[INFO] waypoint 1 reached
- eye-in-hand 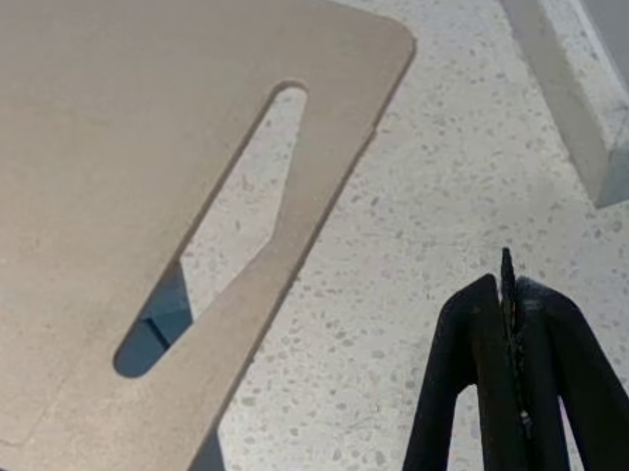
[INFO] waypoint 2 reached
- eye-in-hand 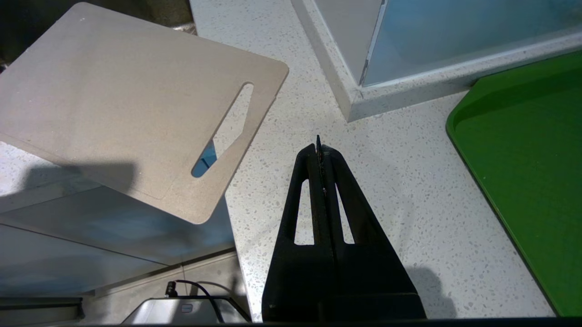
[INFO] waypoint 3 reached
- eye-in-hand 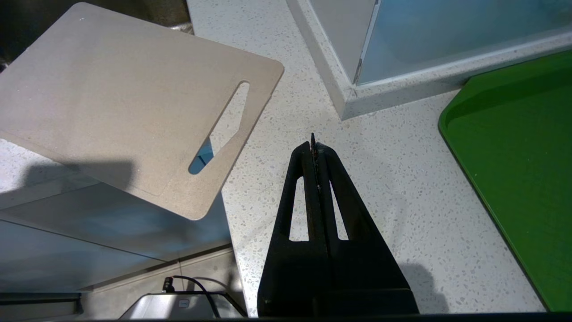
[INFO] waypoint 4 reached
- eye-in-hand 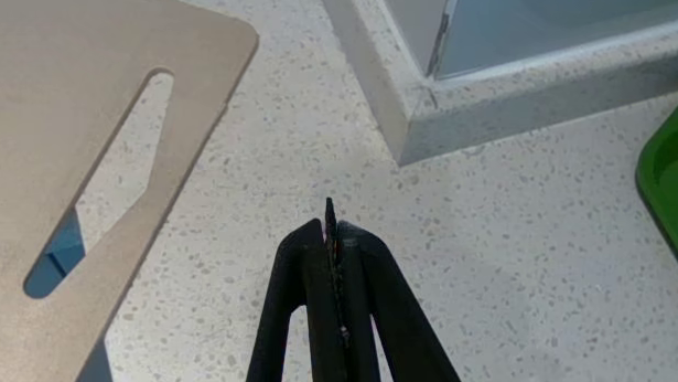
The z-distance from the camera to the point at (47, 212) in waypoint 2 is 425 millimeters.
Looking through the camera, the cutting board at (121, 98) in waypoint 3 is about 389 millimeters away.
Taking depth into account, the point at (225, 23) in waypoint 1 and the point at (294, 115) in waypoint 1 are 63 millimeters apart.
